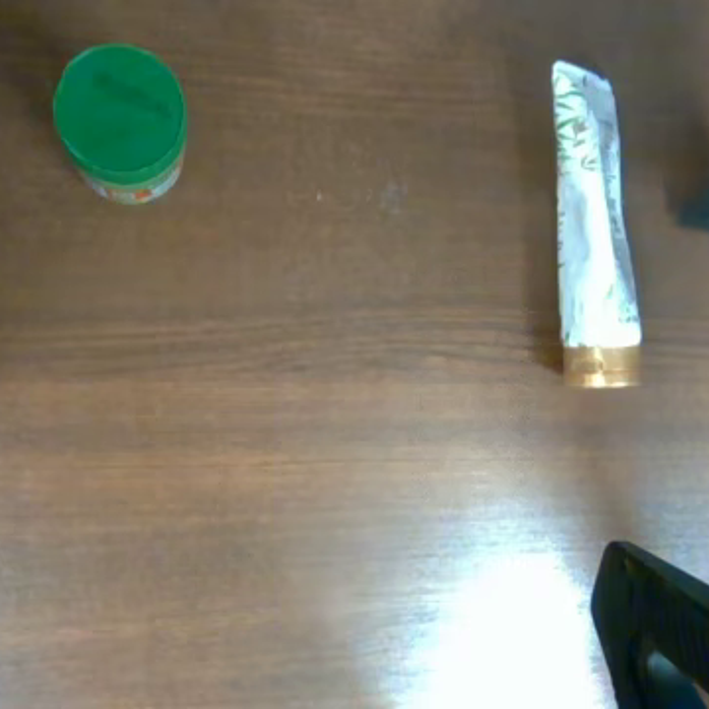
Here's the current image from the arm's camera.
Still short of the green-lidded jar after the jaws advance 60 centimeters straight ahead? no
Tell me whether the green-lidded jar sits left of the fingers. yes
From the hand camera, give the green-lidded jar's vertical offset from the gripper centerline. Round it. Go 5 centimeters up.
